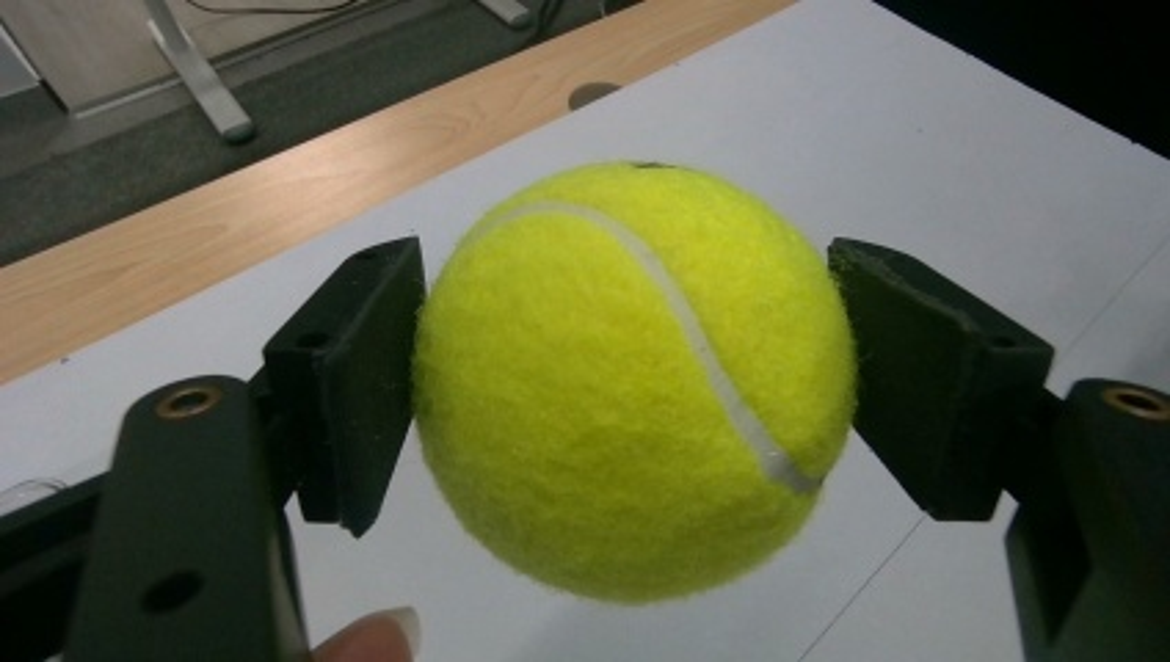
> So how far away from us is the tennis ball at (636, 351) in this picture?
The tennis ball at (636, 351) sits about 7.7 centimeters away.
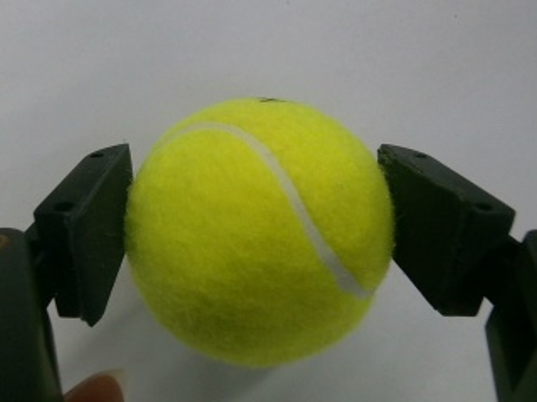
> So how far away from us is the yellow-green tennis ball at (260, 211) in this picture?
The yellow-green tennis ball at (260, 211) sits about 7.7 centimeters away.
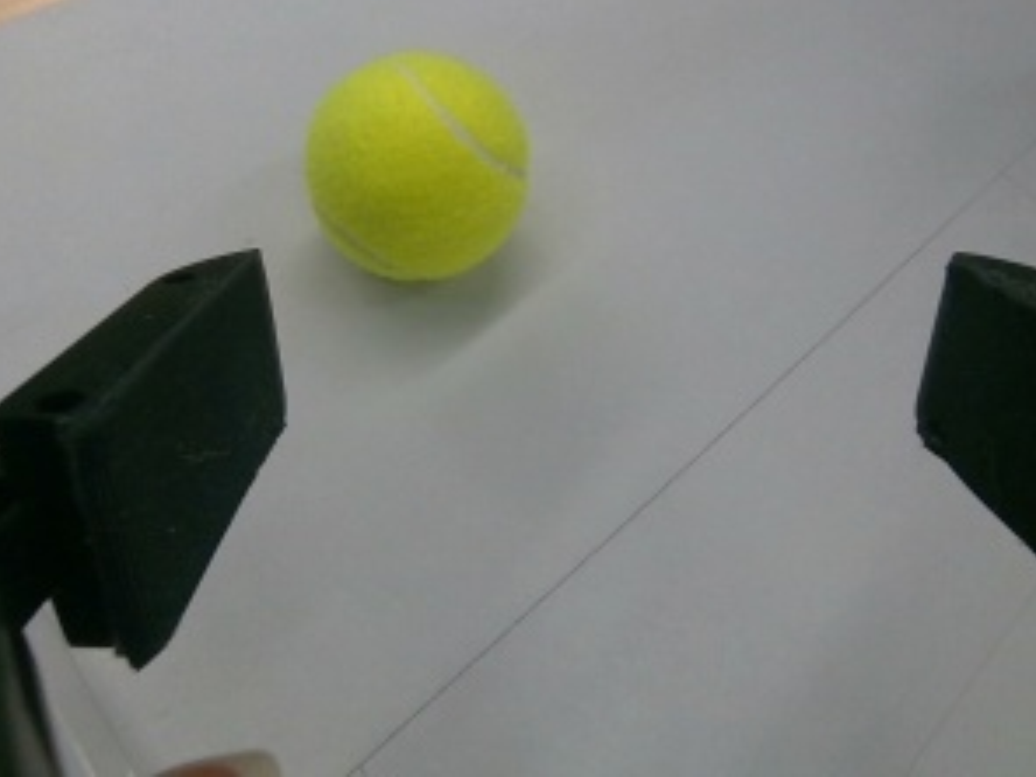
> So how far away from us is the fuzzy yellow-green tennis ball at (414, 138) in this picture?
The fuzzy yellow-green tennis ball at (414, 138) sits about 19.8 centimeters away.
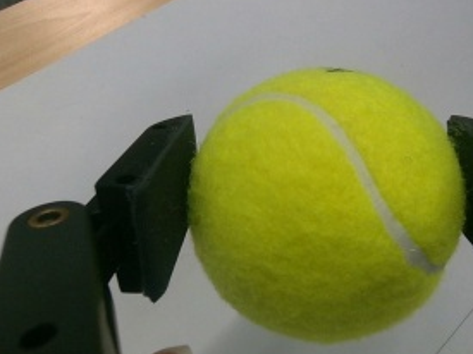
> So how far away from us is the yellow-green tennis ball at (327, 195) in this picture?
The yellow-green tennis ball at (327, 195) sits about 7.7 centimeters away.
